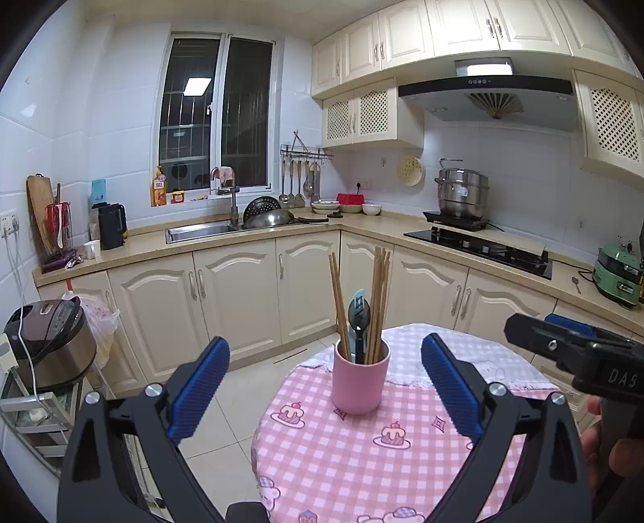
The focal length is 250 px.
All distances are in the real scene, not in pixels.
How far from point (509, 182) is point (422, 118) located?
730 mm

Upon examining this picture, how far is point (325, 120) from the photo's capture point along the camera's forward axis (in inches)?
69.32

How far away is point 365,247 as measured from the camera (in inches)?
53.46

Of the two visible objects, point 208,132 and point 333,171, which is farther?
point 333,171

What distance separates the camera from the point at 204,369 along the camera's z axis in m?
0.089

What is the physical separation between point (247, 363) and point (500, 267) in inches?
55.10

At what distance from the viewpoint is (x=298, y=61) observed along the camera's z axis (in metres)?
1.472

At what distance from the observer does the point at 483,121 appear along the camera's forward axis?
1079 millimetres

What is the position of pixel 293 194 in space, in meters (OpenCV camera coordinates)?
(-0.245, -0.584, 1.861)

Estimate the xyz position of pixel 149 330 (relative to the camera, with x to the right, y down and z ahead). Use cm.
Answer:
(-84.1, 29.7, 95.0)

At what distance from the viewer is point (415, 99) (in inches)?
40.37

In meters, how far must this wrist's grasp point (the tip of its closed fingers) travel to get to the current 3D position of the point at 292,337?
1.456

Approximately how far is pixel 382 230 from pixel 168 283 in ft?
3.638

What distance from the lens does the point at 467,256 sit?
0.901 m

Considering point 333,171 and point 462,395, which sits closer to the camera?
point 462,395

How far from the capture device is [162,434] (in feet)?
0.163

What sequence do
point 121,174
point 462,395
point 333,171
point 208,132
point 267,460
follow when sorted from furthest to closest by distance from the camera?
1. point 333,171
2. point 208,132
3. point 121,174
4. point 267,460
5. point 462,395

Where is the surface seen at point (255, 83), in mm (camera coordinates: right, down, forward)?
(-528, -1424, 1454)

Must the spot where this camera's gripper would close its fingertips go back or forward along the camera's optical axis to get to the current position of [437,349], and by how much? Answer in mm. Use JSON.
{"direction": "back", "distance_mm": 31}

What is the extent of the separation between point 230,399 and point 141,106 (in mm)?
1838

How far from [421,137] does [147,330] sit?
77.89 inches

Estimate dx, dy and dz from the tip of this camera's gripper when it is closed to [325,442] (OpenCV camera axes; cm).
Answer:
(0.1, 21.0, 15.8)

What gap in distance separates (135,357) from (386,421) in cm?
122.4

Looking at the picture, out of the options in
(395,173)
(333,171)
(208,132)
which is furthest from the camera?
(333,171)

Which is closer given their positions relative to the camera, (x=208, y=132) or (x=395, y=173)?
(x=208, y=132)

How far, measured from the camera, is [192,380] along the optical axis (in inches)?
3.12

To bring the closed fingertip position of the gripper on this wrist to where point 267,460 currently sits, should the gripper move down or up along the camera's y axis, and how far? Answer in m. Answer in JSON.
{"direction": "down", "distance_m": 0.220}
